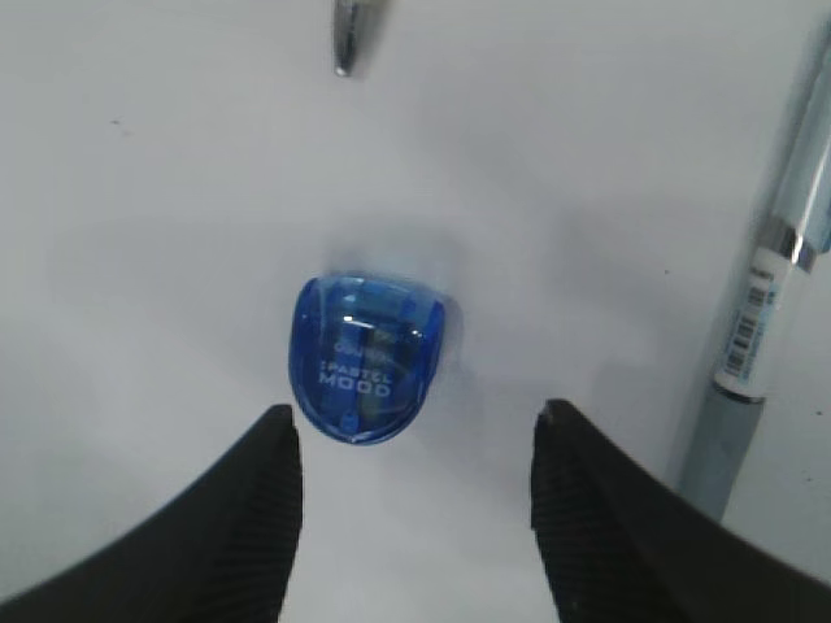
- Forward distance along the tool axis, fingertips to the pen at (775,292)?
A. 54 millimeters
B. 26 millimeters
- B. 26 millimeters
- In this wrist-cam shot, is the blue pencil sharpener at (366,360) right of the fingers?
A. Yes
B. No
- B. No
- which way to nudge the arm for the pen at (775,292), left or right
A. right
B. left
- A. right
